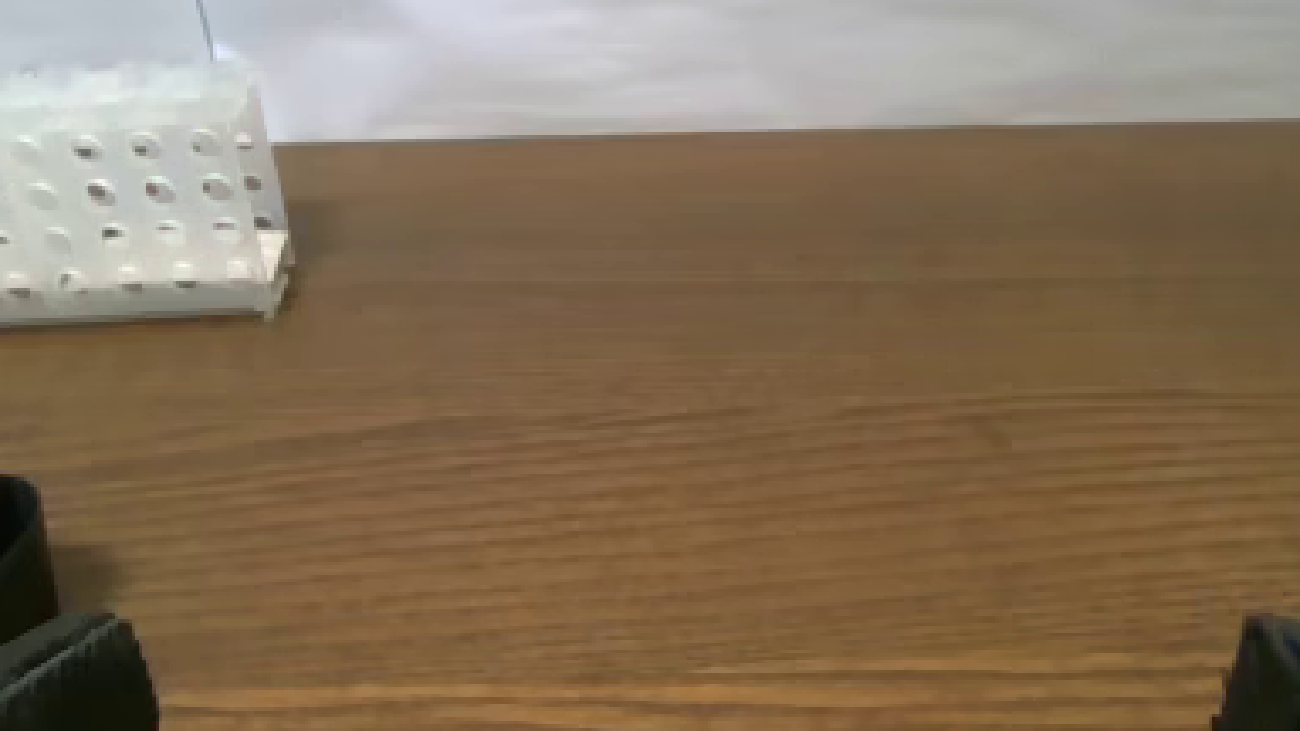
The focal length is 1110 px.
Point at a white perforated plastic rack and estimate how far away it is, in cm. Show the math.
Location: (45, 194)
Endpoints: (7, 76), (23, 322)
Size in pixels = √((23 - 7)² + (322 - 76)²) = 247 px
Physical size ≈ 9.9 cm
Distance from the camera = focal length × physical size / size in pixels = 1110 × 9.9 / 247 = 44.5 cm
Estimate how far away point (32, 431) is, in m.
0.40
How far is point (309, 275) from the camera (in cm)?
49.1
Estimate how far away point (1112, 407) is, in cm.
41.3
